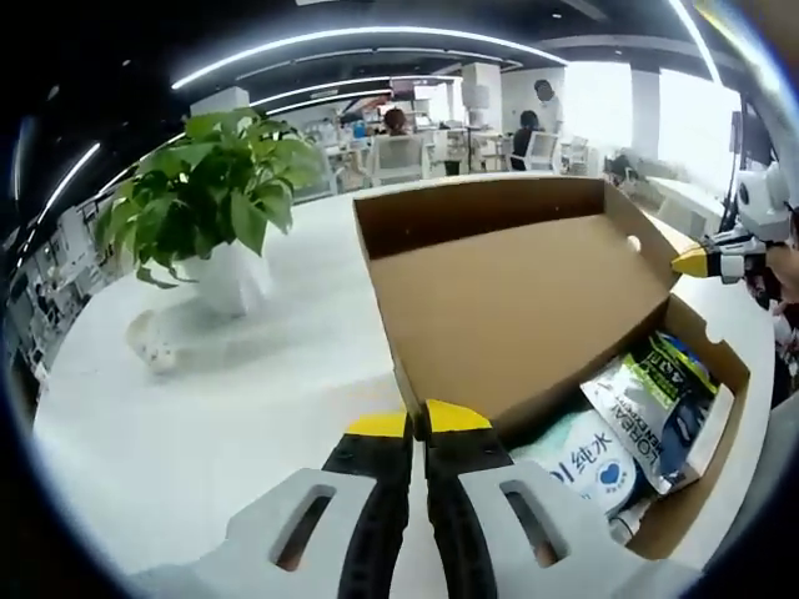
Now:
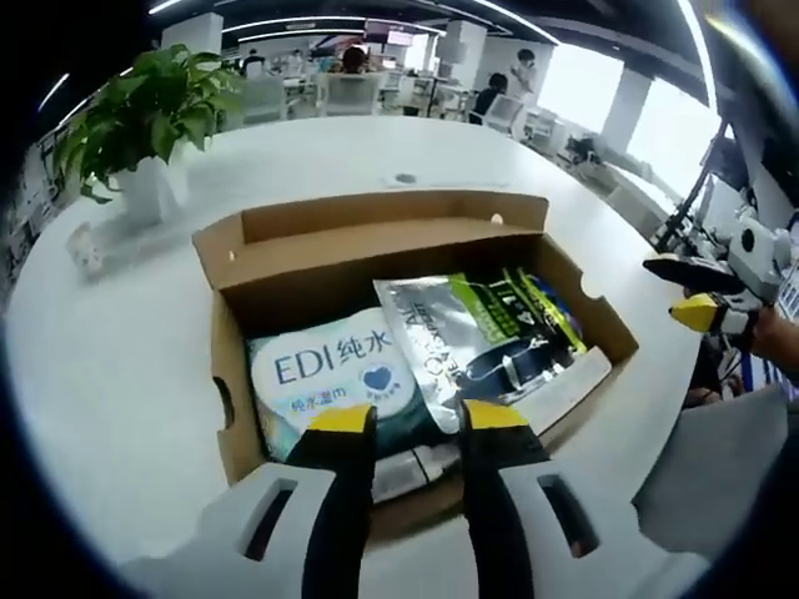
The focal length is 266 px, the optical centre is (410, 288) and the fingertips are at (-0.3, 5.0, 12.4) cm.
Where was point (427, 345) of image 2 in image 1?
[635, 430]
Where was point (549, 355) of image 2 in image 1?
[696, 403]
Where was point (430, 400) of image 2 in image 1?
[650, 475]
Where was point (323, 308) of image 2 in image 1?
[535, 423]
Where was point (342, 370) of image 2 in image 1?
[582, 478]
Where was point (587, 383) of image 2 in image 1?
[723, 418]
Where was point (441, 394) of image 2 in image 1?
[653, 467]
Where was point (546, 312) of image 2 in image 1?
[684, 366]
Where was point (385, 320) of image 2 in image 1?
[602, 420]
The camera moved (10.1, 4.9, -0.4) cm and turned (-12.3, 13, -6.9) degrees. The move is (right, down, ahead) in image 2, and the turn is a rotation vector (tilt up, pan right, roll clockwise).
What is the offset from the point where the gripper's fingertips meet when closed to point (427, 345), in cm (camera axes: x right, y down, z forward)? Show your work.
Match in image 1: (635, 430)
Lens distortion: too large to triangulate
Estimated depth ~ 16.4 cm
Right of the camera = (x - centre x) * depth / focal length = (427 - 410) * 16.4 / 266 = 1.0 cm
Down from the camera = (y - centre y) * depth / focal length = (345 - 288) * 16.4 / 266 = 3.5 cm
Offset = (right, down, depth) - fingertips = (1.0, 3.5, 16.4) - (-0.3, 5.0, 12.4) = (1.3, -1.5, 4.0) cm
Is that point where the fingertips would close? no
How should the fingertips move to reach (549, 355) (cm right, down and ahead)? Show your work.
Match in image 1: (696, 403)
Lens distortion: too large to triangulate
Estimated depth ~ 18.2 cm
Right of the camera ~ 10.9 cm
Down from the camera ~ 5.2 cm
Offset = (right, down, depth) - fingertips = (10.9, 5.2, 18.2) - (-0.3, 5.0, 12.4) = (11.2, 0.2, 5.8) cm
Is that point where the fingertips would close? no
